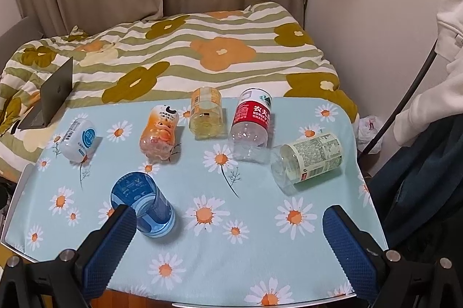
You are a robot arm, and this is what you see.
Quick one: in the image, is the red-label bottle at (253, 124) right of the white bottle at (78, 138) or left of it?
right
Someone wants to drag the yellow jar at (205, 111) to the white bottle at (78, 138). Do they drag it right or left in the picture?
left
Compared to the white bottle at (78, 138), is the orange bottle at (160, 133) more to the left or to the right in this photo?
right
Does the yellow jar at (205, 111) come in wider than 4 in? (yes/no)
no
